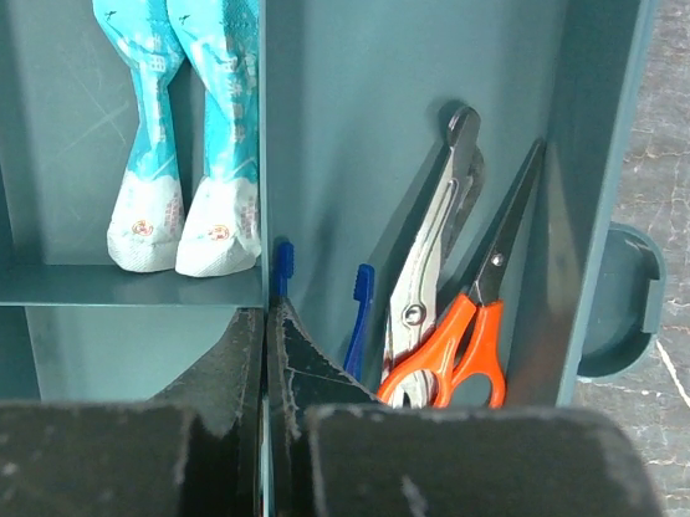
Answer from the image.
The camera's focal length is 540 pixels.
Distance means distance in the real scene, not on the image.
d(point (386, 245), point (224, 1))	3.0in.
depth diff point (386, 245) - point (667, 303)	-5.6in.
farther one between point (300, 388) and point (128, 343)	Point (128, 343).
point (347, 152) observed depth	5.7in.
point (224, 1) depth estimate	4.6in.
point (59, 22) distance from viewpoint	4.8in.
